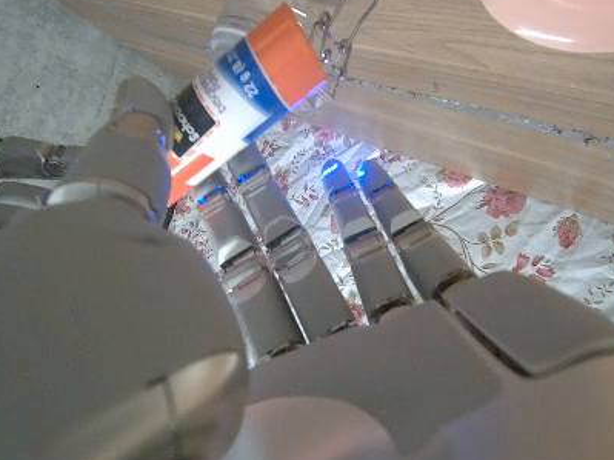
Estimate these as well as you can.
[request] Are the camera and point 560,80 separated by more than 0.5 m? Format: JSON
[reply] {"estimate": false}
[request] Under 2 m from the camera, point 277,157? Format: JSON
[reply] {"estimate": true}
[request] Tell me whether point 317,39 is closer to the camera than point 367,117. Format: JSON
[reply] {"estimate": true}
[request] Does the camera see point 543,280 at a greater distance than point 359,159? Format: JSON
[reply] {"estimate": false}
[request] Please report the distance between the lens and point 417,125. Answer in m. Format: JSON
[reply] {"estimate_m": 0.452}
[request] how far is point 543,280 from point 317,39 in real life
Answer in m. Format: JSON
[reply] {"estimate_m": 0.483}
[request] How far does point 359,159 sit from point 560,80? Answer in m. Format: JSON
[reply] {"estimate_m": 0.457}
